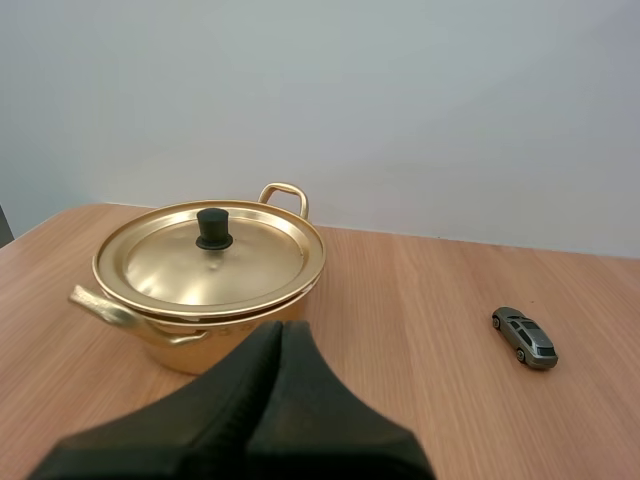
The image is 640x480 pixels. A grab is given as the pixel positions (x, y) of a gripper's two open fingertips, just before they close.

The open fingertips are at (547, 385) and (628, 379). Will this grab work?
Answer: No

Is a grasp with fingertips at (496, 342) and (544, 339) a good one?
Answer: Yes

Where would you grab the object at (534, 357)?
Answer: [[482, 312], [559, 378]]

